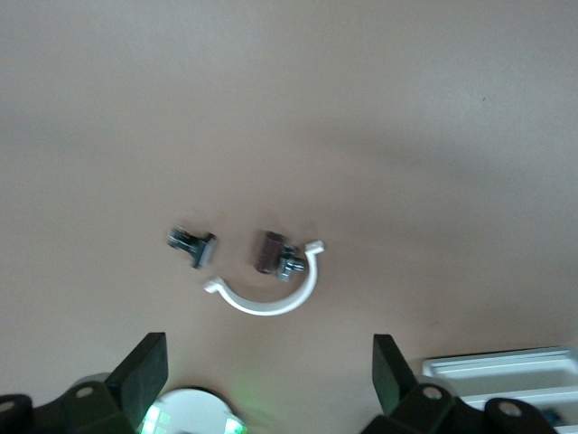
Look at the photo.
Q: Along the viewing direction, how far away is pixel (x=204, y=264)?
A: 0.568 meters
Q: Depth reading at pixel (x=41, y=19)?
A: 0.428 meters
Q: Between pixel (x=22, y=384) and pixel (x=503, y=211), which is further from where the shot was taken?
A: Pixel (x=22, y=384)
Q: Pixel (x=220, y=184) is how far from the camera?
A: 0.517 meters
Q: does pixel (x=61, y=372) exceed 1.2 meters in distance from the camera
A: No
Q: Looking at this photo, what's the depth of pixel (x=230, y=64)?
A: 0.454 meters
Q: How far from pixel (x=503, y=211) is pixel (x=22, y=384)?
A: 0.909 meters
